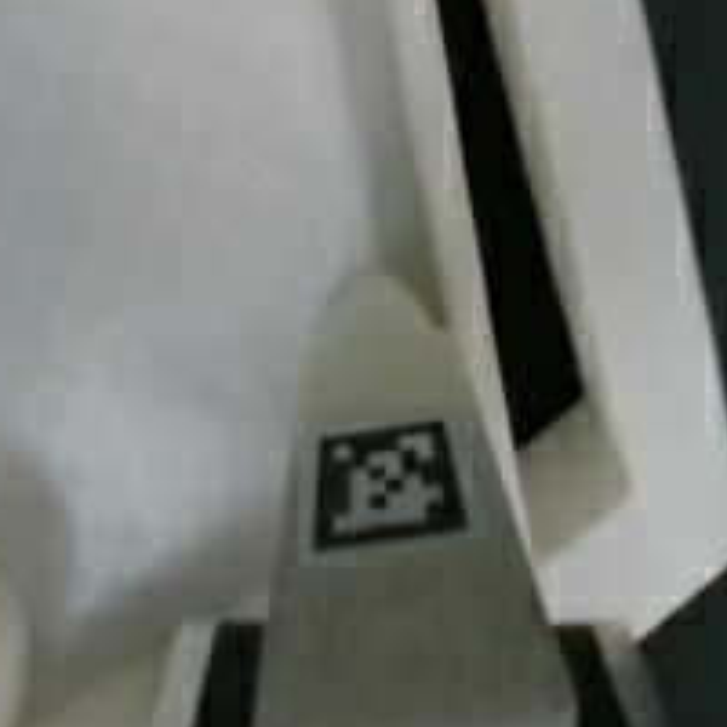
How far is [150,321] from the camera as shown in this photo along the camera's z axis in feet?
0.459

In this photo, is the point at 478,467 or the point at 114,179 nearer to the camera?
the point at 478,467

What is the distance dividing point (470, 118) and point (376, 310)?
35 millimetres

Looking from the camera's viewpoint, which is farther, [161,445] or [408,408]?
[161,445]

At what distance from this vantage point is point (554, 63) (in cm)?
10.8

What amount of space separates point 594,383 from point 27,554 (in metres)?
0.140

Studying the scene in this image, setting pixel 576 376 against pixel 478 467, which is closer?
pixel 478 467

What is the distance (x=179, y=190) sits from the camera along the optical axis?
0.134 meters

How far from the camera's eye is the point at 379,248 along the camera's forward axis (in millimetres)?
134

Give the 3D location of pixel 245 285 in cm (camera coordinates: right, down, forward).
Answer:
(-2.8, -1.1, 13.8)

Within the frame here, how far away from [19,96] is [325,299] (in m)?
0.073

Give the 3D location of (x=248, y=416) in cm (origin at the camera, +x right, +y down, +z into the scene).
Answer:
(-2.9, 0.7, 14.4)

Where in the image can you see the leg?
[387,539]

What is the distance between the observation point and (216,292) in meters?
0.138

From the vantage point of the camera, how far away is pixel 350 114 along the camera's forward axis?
130 mm

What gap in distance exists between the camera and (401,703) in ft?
0.187

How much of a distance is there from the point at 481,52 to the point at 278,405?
6.7 cm

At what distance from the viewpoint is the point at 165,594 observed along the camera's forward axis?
14.6cm
